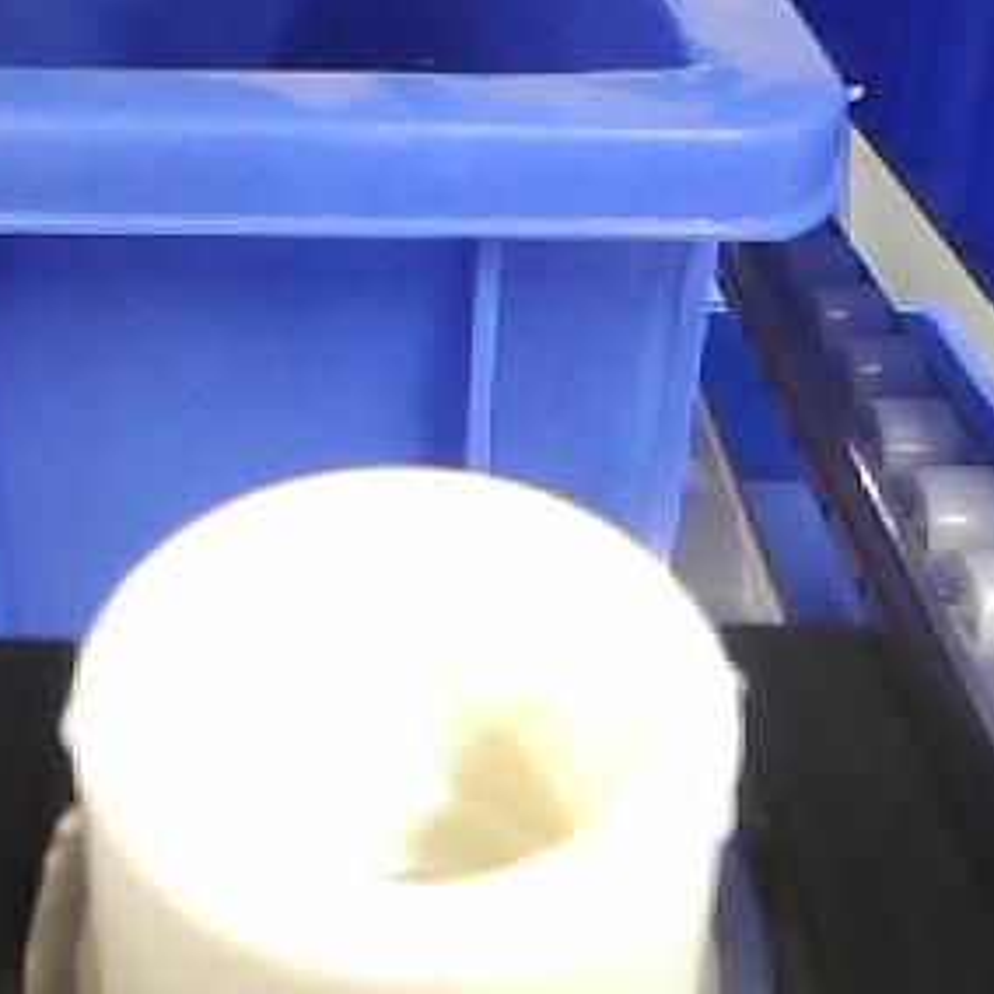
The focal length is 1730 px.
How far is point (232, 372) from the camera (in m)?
0.22
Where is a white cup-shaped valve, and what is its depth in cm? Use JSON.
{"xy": [400, 726], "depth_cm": 9.2}
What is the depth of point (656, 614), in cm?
9.1
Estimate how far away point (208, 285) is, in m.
0.21
